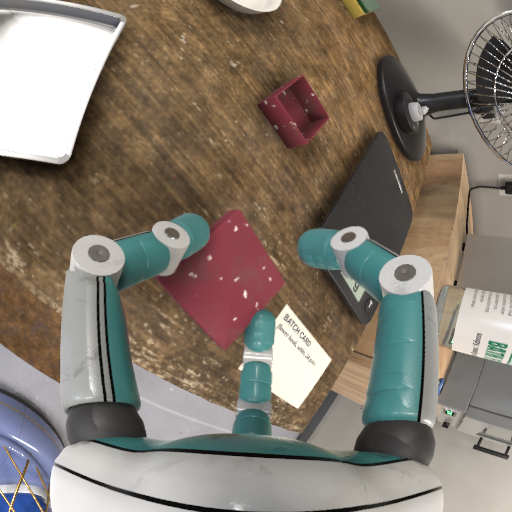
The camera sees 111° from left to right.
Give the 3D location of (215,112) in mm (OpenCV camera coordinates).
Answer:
(-31, -109, 179)

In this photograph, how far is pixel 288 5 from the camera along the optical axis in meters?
0.207

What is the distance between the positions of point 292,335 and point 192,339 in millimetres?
109

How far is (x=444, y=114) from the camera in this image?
0.498m

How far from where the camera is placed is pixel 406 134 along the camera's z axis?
35.3 cm

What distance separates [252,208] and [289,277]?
7.5 cm

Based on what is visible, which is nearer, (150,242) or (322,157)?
(150,242)

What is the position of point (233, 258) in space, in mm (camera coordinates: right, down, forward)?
(-12, 1, 137)

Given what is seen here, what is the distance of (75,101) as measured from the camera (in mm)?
118

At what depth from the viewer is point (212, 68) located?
0.171 m

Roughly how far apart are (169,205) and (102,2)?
17.5 cm

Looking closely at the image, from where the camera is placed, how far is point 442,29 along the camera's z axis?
0.322 m

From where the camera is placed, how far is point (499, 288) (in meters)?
0.393

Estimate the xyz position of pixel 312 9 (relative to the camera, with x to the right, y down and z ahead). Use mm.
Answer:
(73, -318, 230)

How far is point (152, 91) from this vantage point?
0.486 ft

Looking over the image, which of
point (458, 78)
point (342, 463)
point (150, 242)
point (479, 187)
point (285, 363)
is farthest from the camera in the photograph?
point (479, 187)

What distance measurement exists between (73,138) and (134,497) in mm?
162

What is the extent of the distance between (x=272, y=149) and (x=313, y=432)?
1835 millimetres

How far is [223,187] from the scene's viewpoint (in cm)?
19.2

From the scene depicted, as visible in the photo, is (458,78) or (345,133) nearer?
(345,133)

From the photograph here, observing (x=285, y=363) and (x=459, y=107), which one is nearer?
(x=285, y=363)

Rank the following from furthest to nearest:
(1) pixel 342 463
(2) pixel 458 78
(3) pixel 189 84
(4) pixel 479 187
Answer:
(4) pixel 479 187 → (2) pixel 458 78 → (3) pixel 189 84 → (1) pixel 342 463

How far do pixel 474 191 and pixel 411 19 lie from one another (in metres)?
0.528
